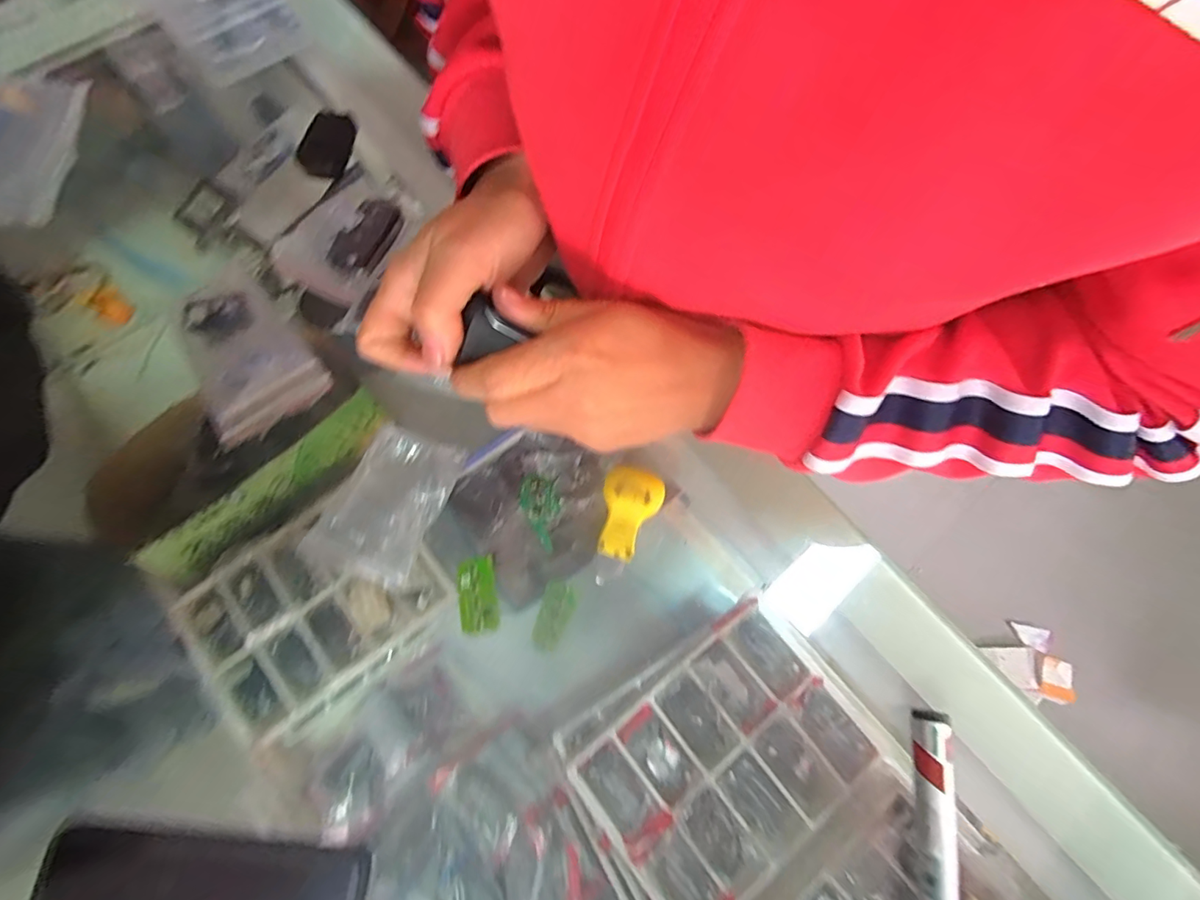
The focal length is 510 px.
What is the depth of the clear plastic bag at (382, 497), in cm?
31.4
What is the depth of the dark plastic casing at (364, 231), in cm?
36.9
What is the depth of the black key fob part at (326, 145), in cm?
39.8
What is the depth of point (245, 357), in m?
0.331
